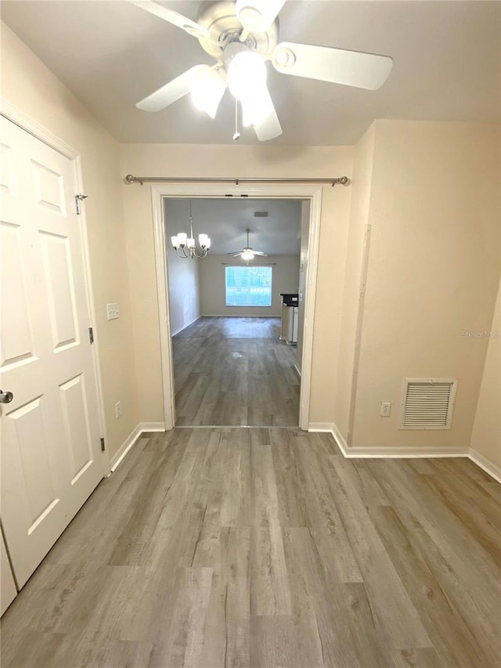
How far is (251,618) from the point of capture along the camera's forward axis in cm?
105

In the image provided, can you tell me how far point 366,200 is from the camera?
176cm

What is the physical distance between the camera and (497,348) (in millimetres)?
1873

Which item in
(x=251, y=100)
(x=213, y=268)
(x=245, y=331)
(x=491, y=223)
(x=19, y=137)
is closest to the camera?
(x=251, y=100)

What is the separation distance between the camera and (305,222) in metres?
3.35

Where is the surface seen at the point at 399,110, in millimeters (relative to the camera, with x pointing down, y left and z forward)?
(-1365, -909, 1551)

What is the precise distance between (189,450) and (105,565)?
912 millimetres

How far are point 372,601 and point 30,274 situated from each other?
2.14 meters

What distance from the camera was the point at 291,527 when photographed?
4.76 ft

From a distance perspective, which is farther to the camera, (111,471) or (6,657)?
(111,471)

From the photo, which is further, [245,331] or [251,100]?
[245,331]

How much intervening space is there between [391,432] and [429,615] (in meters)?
1.13

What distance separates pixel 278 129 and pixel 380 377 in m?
1.76

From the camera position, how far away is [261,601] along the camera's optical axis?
1.11m

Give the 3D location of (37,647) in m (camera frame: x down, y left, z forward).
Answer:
(1.18, 0.80, 0.96)

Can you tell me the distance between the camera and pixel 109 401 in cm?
186

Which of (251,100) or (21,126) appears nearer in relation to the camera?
(251,100)

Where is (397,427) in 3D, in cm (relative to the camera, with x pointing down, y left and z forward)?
(75, -118, 205)

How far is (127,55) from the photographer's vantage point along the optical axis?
46.6 inches

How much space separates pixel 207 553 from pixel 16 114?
223 centimetres

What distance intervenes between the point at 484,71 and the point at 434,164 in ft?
1.56

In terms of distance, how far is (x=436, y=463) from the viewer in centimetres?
201

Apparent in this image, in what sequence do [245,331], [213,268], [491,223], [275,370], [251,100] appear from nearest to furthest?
1. [251,100]
2. [491,223]
3. [275,370]
4. [245,331]
5. [213,268]
